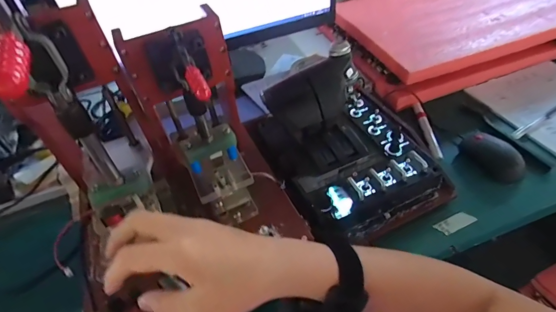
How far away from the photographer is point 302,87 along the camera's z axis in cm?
48.2

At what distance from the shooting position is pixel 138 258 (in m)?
0.245

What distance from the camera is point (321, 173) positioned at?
46.9cm

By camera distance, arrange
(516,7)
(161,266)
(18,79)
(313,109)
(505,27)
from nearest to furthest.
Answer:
(18,79) < (161,266) < (313,109) < (505,27) < (516,7)

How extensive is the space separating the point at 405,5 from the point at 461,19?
0.118 metres

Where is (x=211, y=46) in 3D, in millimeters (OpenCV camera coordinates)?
(-71, -118, 369)

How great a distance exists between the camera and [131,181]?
38.1 centimetres

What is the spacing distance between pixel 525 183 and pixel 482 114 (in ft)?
0.458

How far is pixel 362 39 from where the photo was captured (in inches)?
26.63

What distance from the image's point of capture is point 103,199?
36.6cm

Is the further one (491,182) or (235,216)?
(491,182)

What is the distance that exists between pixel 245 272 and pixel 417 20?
62.6cm

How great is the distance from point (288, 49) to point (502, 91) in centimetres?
43.5

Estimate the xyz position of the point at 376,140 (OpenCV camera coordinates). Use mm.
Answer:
(142, -22, 496)

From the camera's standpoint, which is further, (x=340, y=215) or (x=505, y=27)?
(x=505, y=27)

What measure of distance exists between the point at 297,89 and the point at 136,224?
29.7cm

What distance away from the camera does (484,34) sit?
629mm

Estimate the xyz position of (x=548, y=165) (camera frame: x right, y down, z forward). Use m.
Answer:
(0.406, 0.014, 0.513)

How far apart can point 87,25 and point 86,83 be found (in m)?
0.054

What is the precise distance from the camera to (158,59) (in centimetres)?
33.5

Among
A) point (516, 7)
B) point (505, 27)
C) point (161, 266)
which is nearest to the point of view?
point (161, 266)

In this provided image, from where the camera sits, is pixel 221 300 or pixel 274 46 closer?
pixel 221 300

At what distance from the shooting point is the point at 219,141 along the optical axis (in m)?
0.394
